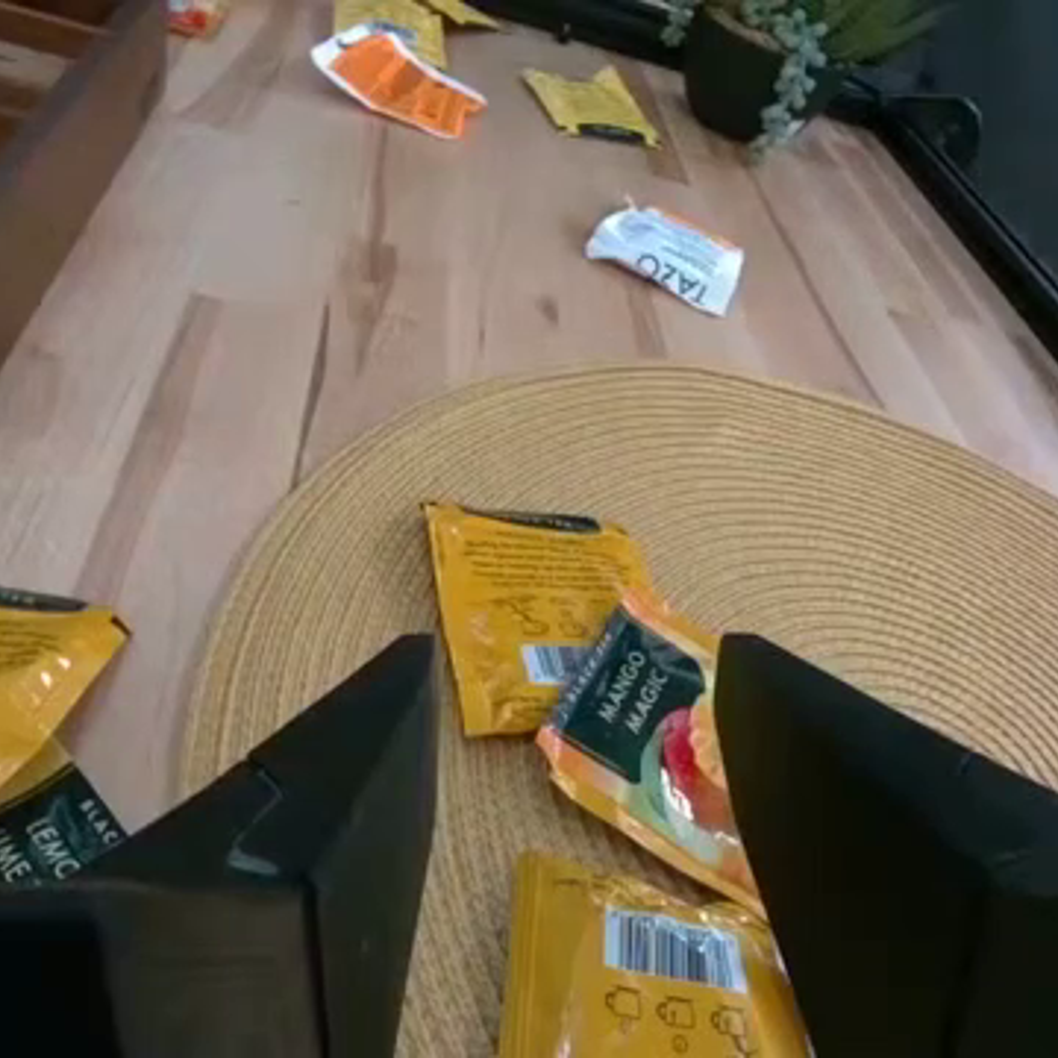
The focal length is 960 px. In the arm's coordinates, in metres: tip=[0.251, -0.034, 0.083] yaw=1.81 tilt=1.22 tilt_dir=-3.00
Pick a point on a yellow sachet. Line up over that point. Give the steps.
Yellow sachet: at (533, 571)
Spot straight below the gripper: (431, 1020)
Offset right in the picture: about 0.019 m
Offset up in the picture: about 0.109 m
Picture right, in the arm's axes = (cos(yaw), sin(yaw)) = (cos(1.81), sin(1.81)) = (-0.237, 0.972)
Picture up, in the arm's axes = (-sin(yaw), cos(yaw)) = (-0.972, -0.237)
Move = offset right * picture right + offset up * picture up = 0.019 * (-0.237, 0.972) + 0.109 * (-0.972, -0.237) = (-0.110, -0.007) m
New position = tip + move = (0.251, -0.034) + (-0.110, -0.007) = (0.141, -0.041) m
Distance to move = sqrt((-0.110)^2 + (-0.007)^2) = 0.110 m
Lined up before moving (within 0.02 m)? 0.110 >= 0.02, so no
